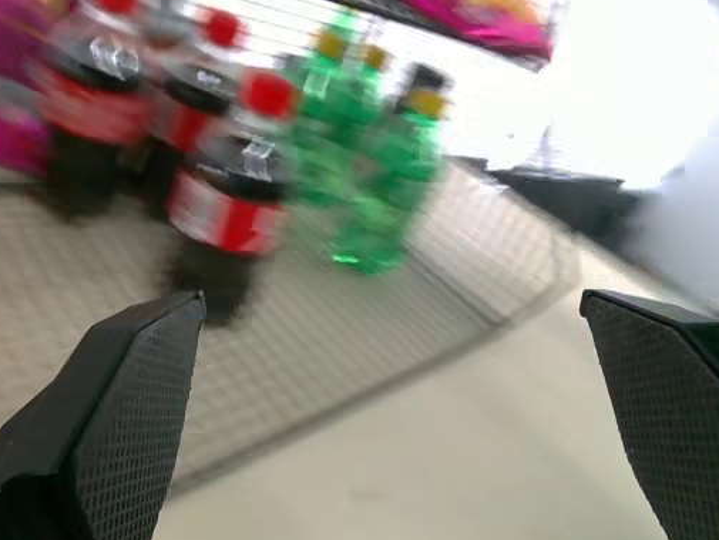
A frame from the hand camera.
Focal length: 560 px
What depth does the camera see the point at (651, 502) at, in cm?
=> The camera is 8.4 cm from the point at (651, 502).
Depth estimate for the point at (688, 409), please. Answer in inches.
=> It's 2.9 in away.
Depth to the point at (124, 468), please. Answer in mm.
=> It's roughly 68 mm from the lens.
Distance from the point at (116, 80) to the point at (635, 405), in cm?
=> roughly 34.8 cm
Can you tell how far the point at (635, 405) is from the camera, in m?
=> 0.088 m.
